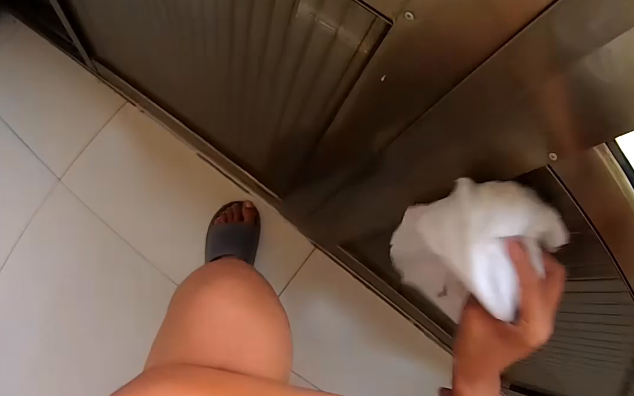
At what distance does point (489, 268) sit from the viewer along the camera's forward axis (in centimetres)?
24.4

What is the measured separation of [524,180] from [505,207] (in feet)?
0.105

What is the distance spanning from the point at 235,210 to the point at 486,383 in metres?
0.602

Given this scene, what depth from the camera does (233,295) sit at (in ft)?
0.842

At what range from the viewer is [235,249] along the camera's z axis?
73.5 centimetres

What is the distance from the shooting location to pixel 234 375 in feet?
0.692

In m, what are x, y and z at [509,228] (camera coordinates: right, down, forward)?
(0.140, 0.017, 0.238)

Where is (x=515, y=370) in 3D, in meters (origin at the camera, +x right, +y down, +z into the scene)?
(0.496, 0.401, 0.721)

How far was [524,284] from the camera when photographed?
24.7cm

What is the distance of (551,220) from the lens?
247 mm

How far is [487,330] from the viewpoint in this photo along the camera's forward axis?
0.268 m

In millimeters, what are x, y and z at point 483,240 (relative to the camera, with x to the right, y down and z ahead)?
(119, 27, 240)

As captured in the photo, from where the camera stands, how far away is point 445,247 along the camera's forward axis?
0.253 m

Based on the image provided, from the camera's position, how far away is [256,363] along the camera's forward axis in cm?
22.8
